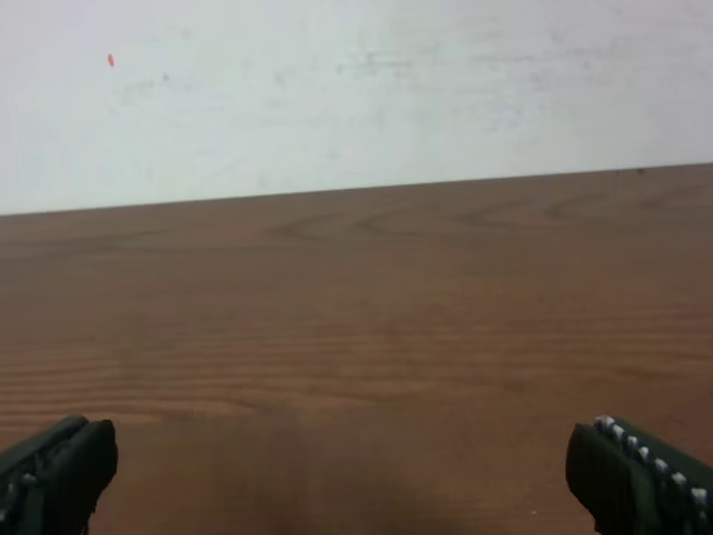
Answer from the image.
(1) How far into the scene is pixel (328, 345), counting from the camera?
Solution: 369 mm
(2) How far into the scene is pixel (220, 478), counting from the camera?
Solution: 277 mm
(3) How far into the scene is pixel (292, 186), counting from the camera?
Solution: 609 mm
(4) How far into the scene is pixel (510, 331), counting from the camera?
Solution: 375 mm
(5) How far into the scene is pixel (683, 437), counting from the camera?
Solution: 288 mm
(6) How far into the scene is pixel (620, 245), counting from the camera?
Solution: 473 mm
